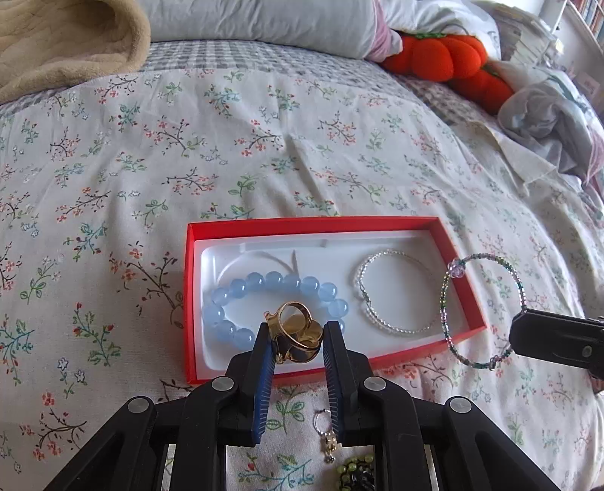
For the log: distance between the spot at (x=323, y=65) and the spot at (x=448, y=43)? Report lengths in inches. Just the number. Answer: 16.1
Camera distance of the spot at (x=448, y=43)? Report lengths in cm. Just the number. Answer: 51.4
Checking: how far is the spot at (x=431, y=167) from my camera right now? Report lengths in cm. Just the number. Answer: 37.2
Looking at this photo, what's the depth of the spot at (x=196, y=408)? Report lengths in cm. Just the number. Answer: 6.6
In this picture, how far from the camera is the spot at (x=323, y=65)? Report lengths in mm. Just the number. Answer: 464
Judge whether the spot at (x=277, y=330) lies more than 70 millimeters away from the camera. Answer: yes
